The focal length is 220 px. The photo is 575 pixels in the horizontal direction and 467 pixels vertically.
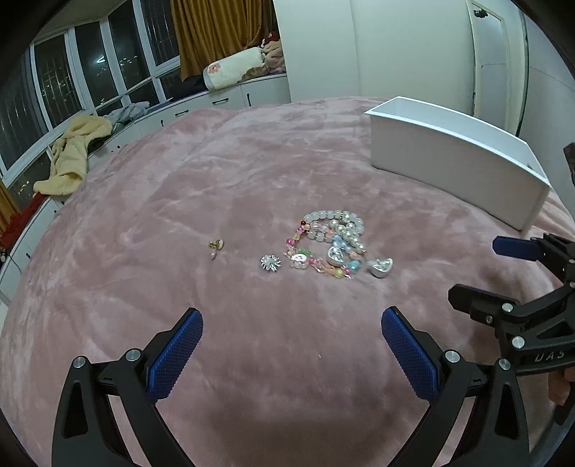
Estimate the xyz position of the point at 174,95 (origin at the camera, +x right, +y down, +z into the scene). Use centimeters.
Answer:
(-96.6, -127.1, 132.9)

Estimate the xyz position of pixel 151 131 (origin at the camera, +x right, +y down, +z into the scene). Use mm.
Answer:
(-1206, -1014, 1450)

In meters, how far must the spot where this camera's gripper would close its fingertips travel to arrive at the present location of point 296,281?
0.08

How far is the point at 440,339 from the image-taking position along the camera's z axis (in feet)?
0.49

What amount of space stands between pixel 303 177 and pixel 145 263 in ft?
0.82

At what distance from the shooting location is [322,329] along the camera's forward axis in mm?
178

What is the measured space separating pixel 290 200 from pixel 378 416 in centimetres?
26.4

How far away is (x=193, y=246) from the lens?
251 mm

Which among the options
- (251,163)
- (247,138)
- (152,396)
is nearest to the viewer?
(152,396)

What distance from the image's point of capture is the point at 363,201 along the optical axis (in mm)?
274

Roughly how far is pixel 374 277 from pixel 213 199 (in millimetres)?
240

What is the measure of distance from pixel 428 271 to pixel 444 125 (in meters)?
0.32

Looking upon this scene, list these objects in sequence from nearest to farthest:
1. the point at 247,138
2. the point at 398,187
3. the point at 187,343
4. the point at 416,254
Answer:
the point at 187,343 < the point at 416,254 < the point at 398,187 < the point at 247,138

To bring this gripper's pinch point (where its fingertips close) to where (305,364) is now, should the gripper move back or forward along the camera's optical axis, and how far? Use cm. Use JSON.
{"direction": "forward", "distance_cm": 3.2}

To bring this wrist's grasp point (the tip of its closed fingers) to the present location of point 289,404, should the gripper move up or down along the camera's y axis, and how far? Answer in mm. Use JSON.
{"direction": "down", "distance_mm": 90}

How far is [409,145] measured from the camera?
0.834 feet

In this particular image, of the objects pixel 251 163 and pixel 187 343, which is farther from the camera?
pixel 251 163

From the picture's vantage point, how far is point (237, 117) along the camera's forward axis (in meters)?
0.57

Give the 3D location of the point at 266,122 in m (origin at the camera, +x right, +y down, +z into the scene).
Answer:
(-0.060, -0.322, 0.504)

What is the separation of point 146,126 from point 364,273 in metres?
2.10

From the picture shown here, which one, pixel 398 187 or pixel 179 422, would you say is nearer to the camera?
pixel 179 422

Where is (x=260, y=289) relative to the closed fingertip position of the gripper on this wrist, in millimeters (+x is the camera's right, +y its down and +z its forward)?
(-29, 5, 79)

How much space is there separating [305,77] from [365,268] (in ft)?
3.79

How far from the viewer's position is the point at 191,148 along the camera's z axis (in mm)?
461

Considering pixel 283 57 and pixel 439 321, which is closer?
pixel 439 321

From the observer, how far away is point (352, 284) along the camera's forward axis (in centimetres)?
20.4

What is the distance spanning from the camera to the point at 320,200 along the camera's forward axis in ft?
0.93
